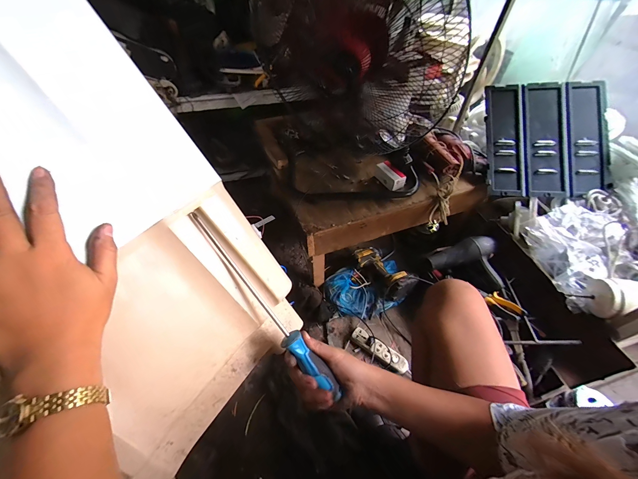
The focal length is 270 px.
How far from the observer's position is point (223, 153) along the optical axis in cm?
123.8

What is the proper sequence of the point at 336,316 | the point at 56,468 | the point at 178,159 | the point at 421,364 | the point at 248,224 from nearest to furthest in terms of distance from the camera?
1. the point at 56,468
2. the point at 178,159
3. the point at 248,224
4. the point at 421,364
5. the point at 336,316

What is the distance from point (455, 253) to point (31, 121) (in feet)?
3.057

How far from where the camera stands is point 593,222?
720 millimetres

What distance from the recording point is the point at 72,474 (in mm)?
180

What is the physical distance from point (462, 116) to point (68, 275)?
1.188 m

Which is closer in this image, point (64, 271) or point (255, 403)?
point (64, 271)

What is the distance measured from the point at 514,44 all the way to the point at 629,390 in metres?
1.370

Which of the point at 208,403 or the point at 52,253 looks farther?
the point at 208,403

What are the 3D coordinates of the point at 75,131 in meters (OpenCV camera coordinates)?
(-0.239, -0.106, 0.264)

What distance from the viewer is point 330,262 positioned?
1.120 meters

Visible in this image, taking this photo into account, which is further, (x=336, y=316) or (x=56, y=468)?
(x=336, y=316)

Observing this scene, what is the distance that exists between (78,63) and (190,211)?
0.180m

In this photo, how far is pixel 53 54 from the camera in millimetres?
263

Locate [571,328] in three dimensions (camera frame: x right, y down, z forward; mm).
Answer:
(621, 220, 660)

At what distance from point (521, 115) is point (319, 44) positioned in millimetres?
716

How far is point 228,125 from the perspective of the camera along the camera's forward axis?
3.913ft

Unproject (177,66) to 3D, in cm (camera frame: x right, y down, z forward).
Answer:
(-50.3, -61.3, 95.2)

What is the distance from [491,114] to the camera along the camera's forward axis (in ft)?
2.721

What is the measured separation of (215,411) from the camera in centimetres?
34.5

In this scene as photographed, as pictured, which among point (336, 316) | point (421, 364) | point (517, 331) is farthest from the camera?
point (336, 316)

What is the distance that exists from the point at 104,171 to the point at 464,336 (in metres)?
0.601

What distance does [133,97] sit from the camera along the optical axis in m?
0.307
